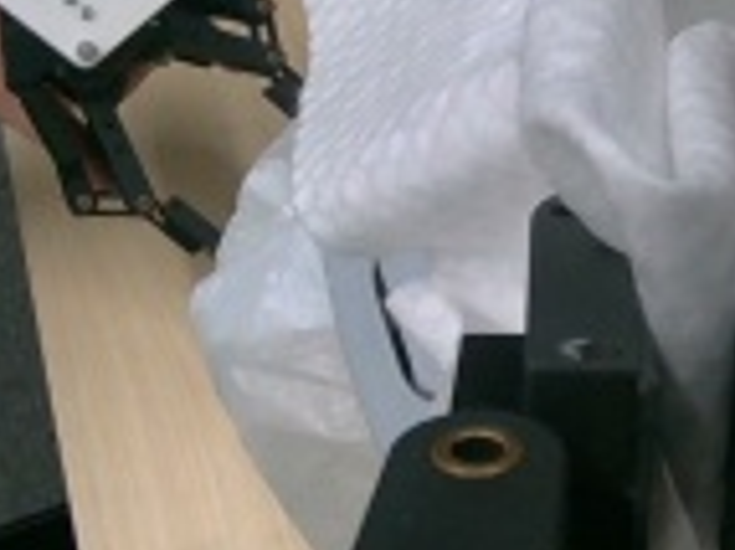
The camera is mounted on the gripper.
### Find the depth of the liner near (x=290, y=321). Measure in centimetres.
24.5 centimetres.

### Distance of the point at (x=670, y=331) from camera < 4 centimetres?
No.

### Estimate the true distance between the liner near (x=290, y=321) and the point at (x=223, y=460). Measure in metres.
About 0.265 metres, straight-line.

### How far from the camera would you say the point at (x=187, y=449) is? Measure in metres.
That's 0.504 metres.

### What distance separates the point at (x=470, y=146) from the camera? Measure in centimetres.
It's 11.1 centimetres away.

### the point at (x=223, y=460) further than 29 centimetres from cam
Yes.

